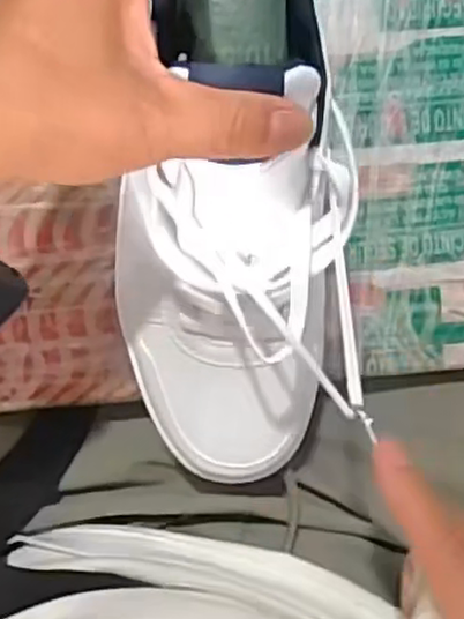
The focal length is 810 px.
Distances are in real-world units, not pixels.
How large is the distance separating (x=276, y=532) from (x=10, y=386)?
0.16 metres

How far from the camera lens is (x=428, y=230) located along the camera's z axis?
1.459ft

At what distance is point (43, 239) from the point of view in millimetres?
442

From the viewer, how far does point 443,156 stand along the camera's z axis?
1.444 feet

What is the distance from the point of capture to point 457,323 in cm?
45.1

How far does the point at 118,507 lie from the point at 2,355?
0.340 ft

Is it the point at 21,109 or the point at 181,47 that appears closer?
the point at 21,109

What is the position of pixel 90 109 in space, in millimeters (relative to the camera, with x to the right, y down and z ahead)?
(-49, -69, 282)

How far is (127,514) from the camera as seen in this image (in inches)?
17.22

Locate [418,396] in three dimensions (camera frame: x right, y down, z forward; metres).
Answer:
(0.109, 0.051, 0.473)

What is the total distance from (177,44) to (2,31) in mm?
82

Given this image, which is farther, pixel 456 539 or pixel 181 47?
pixel 181 47

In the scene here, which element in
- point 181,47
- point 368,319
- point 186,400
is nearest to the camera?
point 181,47

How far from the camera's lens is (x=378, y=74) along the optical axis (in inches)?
17.09

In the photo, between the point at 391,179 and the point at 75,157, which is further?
the point at 391,179

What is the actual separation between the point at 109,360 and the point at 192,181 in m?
0.15

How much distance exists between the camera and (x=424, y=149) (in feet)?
1.44

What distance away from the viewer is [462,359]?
45.4 centimetres

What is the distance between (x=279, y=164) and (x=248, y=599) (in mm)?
198

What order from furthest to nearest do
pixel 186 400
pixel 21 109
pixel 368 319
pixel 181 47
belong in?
pixel 368 319, pixel 186 400, pixel 181 47, pixel 21 109

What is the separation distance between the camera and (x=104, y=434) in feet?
1.52

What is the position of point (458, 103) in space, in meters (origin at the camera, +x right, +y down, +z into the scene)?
(0.123, -0.111, 0.437)
